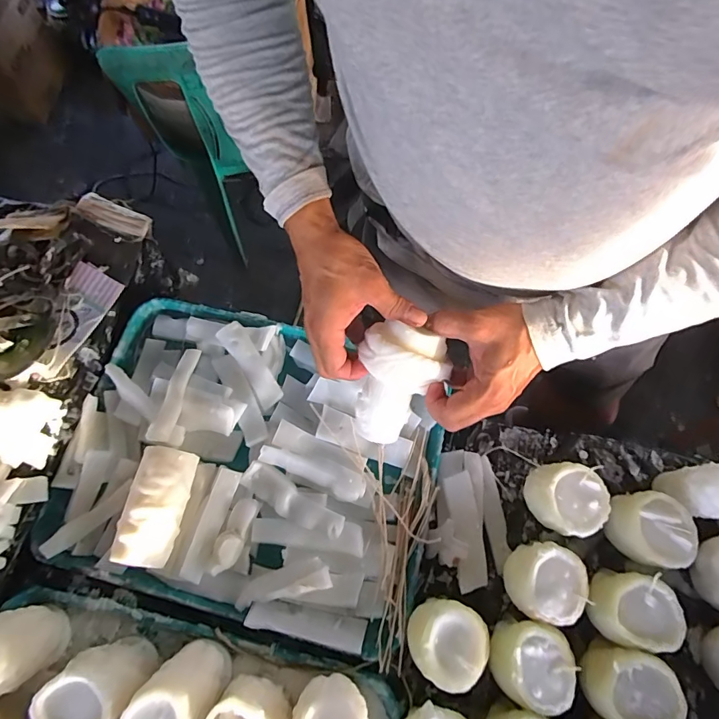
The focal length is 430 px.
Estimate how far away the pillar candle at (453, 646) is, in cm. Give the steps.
Endpoints: (447, 599), (447, 693)
Actual span ≈ 9.4 cm
Apparent span = 693 - 599 = 94 px
Depth = focal length × actual span / apparent span = 430 × 9.4 / 94 = 43.0 cm
